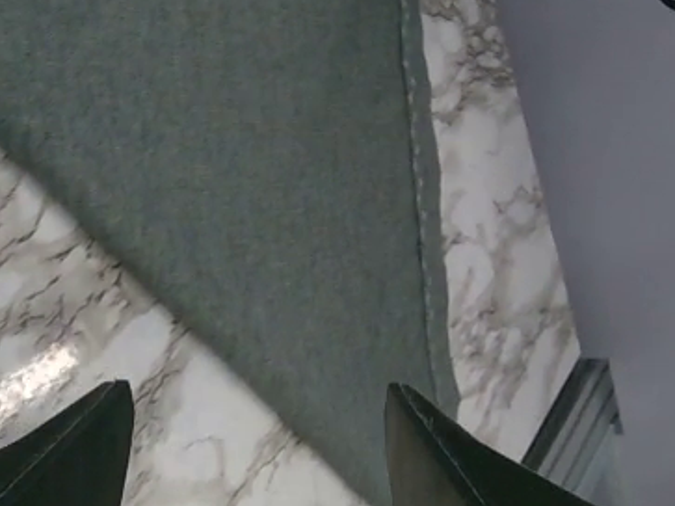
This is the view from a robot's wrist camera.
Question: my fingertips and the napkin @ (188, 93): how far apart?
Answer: 8.8 inches.

